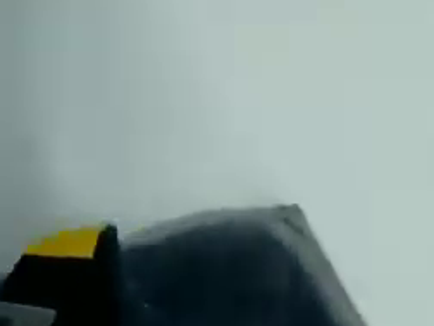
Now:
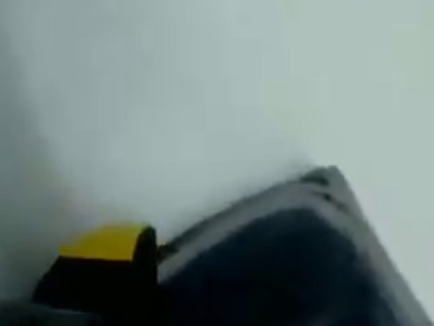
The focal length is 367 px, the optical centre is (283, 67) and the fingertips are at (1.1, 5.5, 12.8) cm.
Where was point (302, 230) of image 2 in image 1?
[256, 240]
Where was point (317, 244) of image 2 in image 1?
[270, 255]
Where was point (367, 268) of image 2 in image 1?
[315, 285]
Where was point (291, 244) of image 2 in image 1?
[248, 254]
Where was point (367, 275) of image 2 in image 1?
[315, 291]
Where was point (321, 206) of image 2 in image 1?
[277, 225]
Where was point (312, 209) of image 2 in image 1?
[268, 225]
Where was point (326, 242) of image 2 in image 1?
[277, 255]
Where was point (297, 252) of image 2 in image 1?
[252, 262]
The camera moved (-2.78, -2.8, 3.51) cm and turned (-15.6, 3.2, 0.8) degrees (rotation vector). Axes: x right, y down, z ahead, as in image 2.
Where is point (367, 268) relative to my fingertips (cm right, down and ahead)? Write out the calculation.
Same point in image 1: (315, 285)
Lens distortion: significant, but it mostly cancels in the depth
Corrected for the turn = (315, 285) rotated by (15.6, -3.2, -0.8) degrees = (294, 165)
Disparity in y = 165 - 268 = -103 px
Pixels from centre = 165 - 67 = 98 px
Depth = (focal length * move down - pixels from centre * move ahead) / disparity = (367 * (-2.8) - 98 * 3.51) / (-103) = (-1027.6 - 343.98) / (-103) = -1371.58 / (-103) = 13.3 cm
Right of the camera ~ 3.5 cm
Down from the camera ~ 8.3 cm
From the fingertips = (right, down, depth) - fingertips = (3.5, 8.3, 13.3) - (1.1, 5.5, 12.8) = (2.4, 2.8, 0.5) cm
Between the fingers? no
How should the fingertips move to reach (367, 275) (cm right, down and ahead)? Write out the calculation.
Same point in image 1: (315, 291)
Lens distortion: significant, but it mostly cancels in the depth
Corrected for the turn = (315, 291) rotated by (15.6, -3.2, -0.8) degrees = (294, 170)
Disparity in y = 170 - 275 = -105 px
Pixels from centre = 170 - 67 = 103 px
Depth = (focal length * move down - pixels from centre * move ahead) / disparity = (367 * (-2.8) - 103 * 3.51) / (-105) = (-1027.6 - 361.53) / (-105) = -1389.13 / (-105) = 13.2 cm
Right of the camera ~ 3.5 cm
Down from the camera ~ 8.6 cm
From the fingertips = (right, down, depth) - fingertips = (3.5, 8.6, 13.2) - (1.1, 5.5, 12.8) = (2.4, 3.1, 0.4) cm
Between the fingers? no
